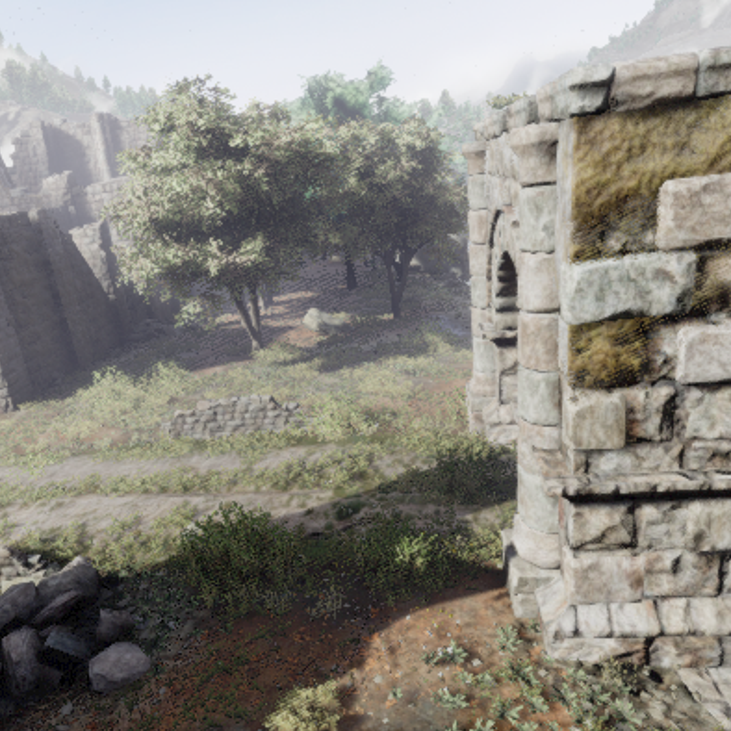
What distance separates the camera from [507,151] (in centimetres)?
862

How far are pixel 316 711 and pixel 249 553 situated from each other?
2.70 meters

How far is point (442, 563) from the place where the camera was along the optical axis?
8.17 metres

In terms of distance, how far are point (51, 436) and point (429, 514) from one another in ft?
36.5

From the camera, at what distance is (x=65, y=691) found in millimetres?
6866

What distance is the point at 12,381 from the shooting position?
17.7 meters

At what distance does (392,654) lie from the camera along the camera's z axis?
6.89 meters

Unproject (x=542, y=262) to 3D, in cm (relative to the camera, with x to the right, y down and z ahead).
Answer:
(178, -104, 617)

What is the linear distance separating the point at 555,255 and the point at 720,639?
444cm

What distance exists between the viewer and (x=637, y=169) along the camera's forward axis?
521 centimetres

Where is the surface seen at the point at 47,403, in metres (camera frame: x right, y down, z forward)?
(-9.99, 1.20, 18.02)

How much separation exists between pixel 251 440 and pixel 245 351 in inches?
359

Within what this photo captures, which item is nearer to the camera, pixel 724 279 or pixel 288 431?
pixel 724 279

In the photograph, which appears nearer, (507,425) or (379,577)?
(379,577)

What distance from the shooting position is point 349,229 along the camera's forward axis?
75.6 feet

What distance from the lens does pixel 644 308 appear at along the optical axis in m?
5.50

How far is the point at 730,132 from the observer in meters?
5.08

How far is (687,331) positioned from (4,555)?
966cm

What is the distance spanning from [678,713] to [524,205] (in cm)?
531

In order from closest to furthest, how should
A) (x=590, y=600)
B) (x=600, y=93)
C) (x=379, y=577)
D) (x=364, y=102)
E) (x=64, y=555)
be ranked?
(x=600, y=93), (x=590, y=600), (x=379, y=577), (x=64, y=555), (x=364, y=102)

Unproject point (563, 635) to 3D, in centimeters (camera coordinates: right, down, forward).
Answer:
(215, 296, 657)

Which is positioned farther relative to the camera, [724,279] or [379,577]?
[379,577]

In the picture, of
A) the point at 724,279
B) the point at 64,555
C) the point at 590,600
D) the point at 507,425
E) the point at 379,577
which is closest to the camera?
the point at 724,279
